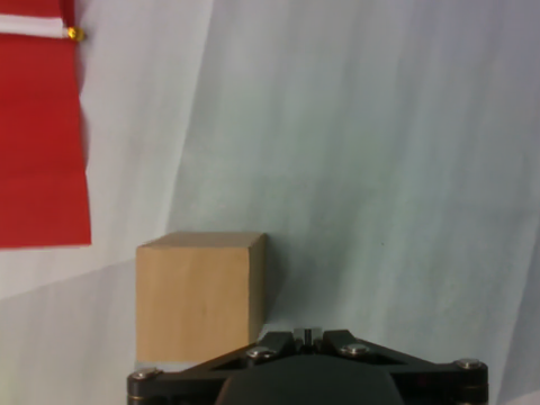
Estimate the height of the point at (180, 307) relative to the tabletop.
Approx. 2.3 inches.

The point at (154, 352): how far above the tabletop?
Approx. 2.3 inches.

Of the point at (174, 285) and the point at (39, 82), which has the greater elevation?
The point at (174, 285).

